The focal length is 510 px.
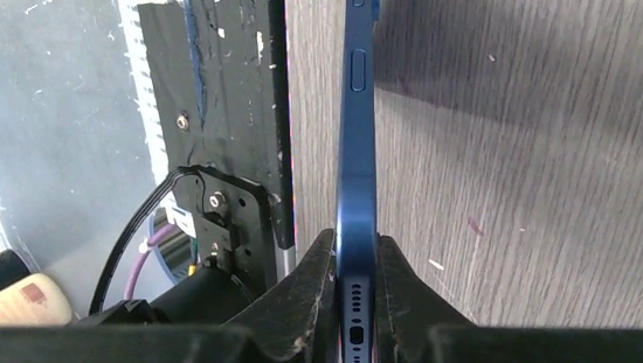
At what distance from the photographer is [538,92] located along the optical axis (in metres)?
0.187

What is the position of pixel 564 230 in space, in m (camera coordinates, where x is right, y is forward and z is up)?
(0.102, 0.204, -0.021)

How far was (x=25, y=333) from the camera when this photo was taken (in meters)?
0.036

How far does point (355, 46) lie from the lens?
127 mm

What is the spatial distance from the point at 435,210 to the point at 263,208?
0.119m

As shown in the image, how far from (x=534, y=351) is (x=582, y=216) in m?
0.189

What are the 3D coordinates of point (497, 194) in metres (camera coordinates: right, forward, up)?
(0.078, 0.217, -0.006)

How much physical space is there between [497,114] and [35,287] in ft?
2.084

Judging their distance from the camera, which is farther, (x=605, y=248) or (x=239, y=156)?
(x=239, y=156)

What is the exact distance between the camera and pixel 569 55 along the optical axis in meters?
0.174

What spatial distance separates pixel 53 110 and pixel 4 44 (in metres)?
0.071

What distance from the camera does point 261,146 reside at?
0.304 metres

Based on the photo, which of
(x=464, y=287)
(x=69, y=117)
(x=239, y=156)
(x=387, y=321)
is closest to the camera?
(x=387, y=321)

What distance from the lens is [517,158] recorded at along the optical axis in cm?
20.4

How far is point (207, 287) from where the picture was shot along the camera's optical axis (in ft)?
1.138

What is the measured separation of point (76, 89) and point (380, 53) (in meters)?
0.286

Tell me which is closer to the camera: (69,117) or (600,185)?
(600,185)

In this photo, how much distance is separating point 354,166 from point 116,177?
0.377m

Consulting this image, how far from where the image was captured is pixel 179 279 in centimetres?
44.1

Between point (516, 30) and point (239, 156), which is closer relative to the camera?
point (516, 30)

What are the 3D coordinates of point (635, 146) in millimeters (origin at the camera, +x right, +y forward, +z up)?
(113, 172, 13)

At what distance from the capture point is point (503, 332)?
0.033 metres

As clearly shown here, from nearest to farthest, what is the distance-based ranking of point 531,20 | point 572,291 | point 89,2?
1. point 531,20
2. point 572,291
3. point 89,2
